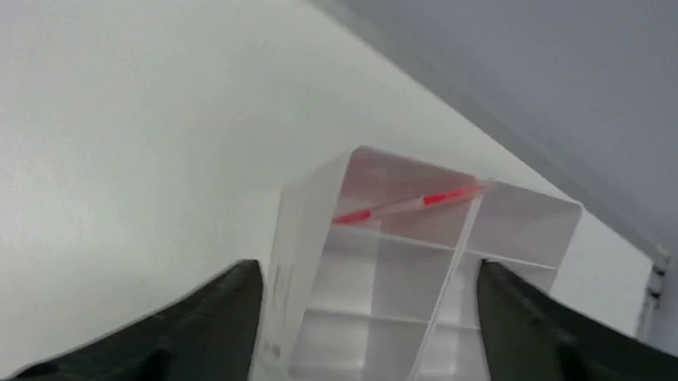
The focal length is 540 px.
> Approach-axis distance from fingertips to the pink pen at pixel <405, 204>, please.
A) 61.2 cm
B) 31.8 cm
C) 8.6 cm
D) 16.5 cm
D)
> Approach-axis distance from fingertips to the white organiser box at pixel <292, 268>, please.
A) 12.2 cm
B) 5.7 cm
A)
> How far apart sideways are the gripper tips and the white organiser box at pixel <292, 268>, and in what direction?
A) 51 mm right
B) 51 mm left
B)
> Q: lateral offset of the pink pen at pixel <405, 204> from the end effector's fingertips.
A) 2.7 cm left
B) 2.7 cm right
B)
